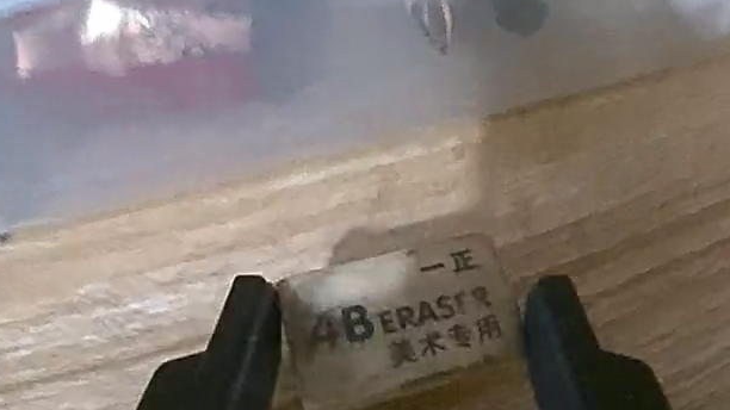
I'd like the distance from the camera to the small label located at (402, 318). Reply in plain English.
The camera is separated from the small label located at (402, 318) by 4.7 in.

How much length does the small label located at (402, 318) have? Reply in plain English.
Lengthwise, the small label located at (402, 318) comes in at around 1.5 in.

